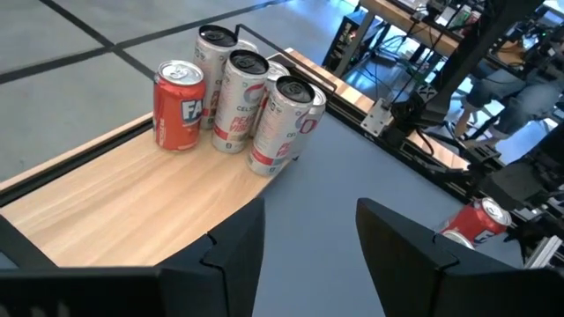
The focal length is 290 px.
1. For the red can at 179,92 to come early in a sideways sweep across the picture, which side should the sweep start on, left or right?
left
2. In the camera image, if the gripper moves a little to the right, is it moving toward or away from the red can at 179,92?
away from
